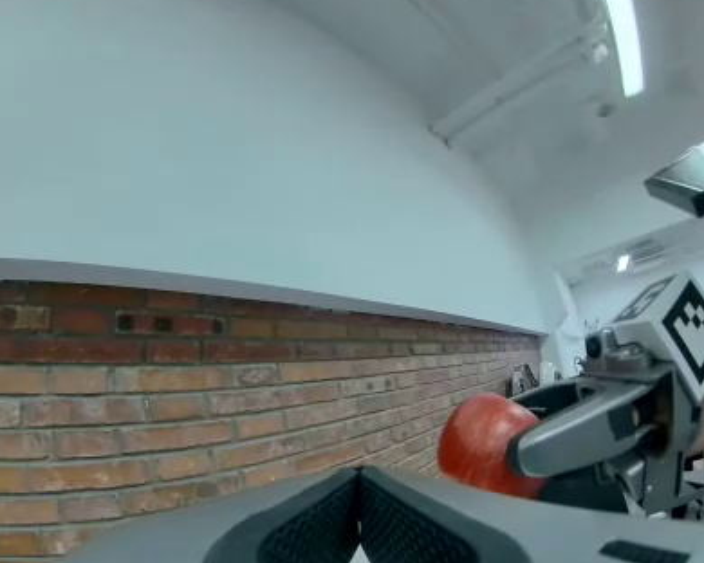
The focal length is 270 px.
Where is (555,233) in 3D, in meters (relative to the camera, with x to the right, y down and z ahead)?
(2.193, -0.616, 2.627)

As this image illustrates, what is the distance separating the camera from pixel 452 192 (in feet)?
5.038

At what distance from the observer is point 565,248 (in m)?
2.538

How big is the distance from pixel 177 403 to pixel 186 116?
2.100ft

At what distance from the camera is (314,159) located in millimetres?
802

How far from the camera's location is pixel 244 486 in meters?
0.460

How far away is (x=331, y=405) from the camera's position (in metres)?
0.683

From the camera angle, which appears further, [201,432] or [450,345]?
[450,345]

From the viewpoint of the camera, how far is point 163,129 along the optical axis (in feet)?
1.677

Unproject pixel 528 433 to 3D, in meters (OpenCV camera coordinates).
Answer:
(0.095, 0.077, 0.113)

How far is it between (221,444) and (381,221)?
30.95 inches

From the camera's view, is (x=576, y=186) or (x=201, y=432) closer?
(x=201, y=432)

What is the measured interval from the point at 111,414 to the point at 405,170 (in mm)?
1292

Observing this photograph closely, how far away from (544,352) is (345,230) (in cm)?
275.1

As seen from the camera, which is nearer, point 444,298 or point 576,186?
point 444,298

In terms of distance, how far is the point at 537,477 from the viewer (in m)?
0.104

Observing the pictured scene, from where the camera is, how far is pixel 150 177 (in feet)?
1.511

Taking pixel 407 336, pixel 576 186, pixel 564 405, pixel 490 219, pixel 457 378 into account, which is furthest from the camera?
pixel 576 186

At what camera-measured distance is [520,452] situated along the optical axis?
0.352 feet

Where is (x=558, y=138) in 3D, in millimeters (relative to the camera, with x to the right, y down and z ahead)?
(1970, -1508, 2245)

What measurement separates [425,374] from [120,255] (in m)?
0.993

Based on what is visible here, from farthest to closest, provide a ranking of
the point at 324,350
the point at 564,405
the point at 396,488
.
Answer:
the point at 324,350, the point at 564,405, the point at 396,488

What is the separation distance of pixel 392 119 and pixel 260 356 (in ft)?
4.314
